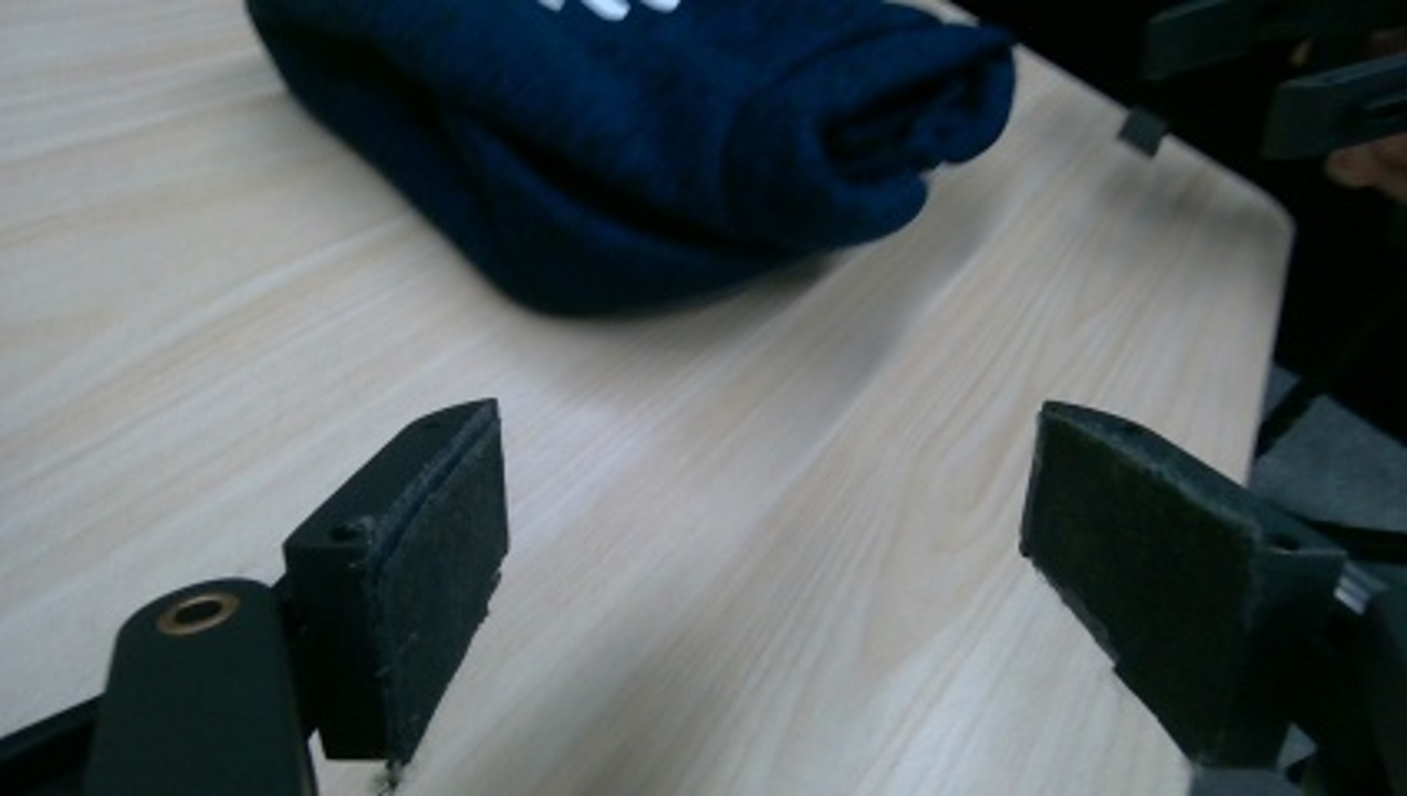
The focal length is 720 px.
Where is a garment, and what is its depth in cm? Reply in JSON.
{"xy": [665, 137], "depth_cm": 16.7}
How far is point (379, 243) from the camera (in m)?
0.183
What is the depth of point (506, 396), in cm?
16.6
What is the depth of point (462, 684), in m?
0.127
